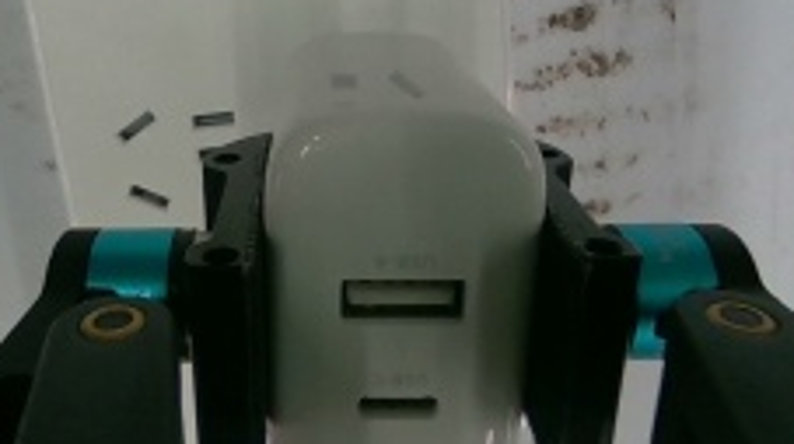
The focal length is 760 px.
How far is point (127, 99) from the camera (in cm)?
13.9
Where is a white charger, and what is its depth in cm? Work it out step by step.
Location: (407, 162)
Edges: (274, 274), (533, 274)
Apparent size = 533 − 274 = 259 px
True size ≈ 2.9 cm
Distance from the camera = focal length × true size ÷ apparent size = 760 × 2.9 ÷ 259 = 8.5 cm
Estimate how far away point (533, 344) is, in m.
0.089
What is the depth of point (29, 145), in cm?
17.0
